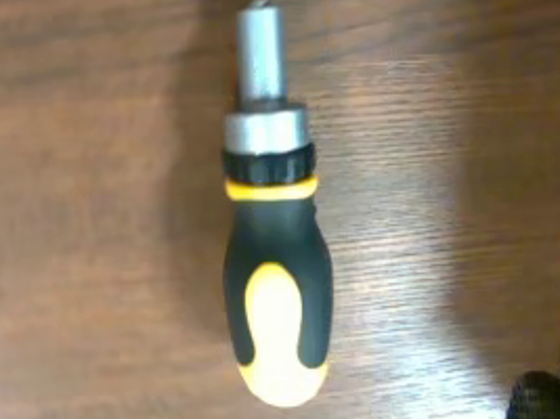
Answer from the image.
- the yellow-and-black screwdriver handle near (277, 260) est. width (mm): 28
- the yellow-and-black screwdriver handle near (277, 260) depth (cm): 17
